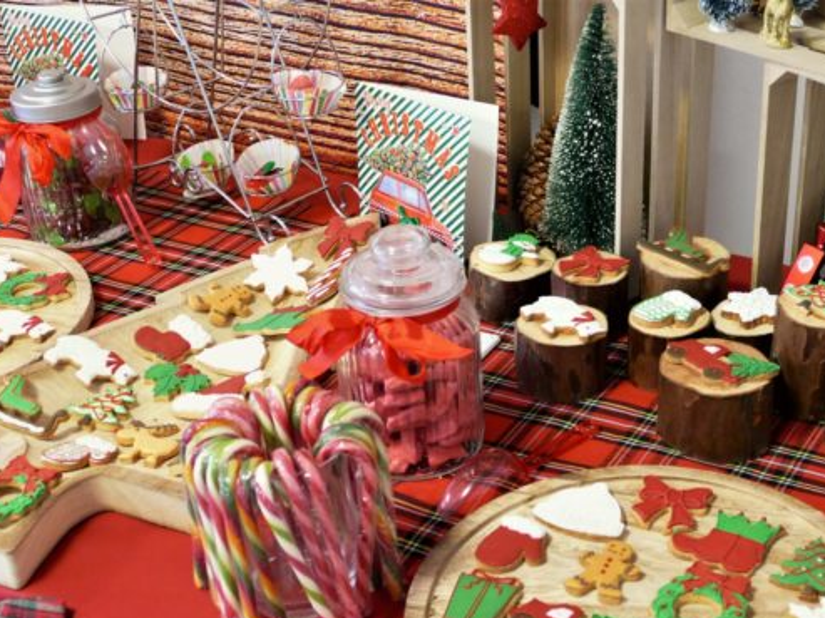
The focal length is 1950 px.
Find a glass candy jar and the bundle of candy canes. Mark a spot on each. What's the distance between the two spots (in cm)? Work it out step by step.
Glass candy jar: pixel (407, 315), depth: about 131.8 cm
Bundle of candy canes: pixel (290, 515), depth: about 119.9 cm
Difference in the image plane: about 14.3 cm
Depth difference = 131.8 - 119.9 = 11.9 cm
Straight-line distance = sqrt(difference in the image plane^2 + depth difference^2) = sqrt(14.3^2 + 11.9^2) = 18.6 cm
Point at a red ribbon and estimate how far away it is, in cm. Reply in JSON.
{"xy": [390, 337], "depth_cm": 131.2}
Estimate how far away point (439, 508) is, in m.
1.359
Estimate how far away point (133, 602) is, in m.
1.296
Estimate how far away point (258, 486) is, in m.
1.183
